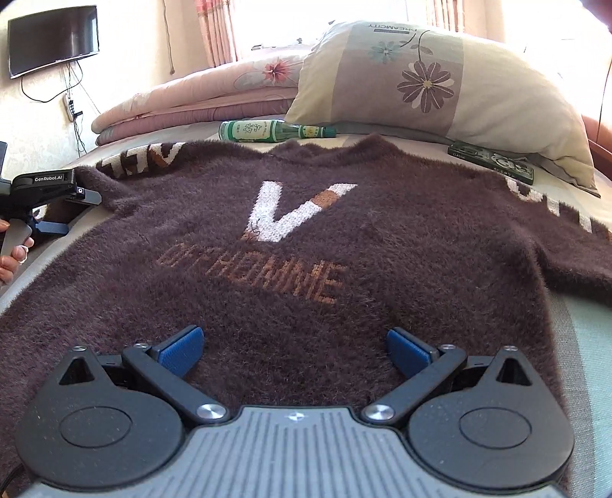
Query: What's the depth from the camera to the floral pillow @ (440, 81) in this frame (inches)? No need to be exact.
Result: 15 in
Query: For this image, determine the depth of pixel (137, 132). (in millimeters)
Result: 964 mm
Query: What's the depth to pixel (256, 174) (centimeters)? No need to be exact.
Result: 35 cm
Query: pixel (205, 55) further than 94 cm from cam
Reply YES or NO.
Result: YES
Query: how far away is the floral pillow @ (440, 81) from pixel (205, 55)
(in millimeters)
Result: 2587 mm
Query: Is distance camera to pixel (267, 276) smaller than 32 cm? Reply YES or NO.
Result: YES
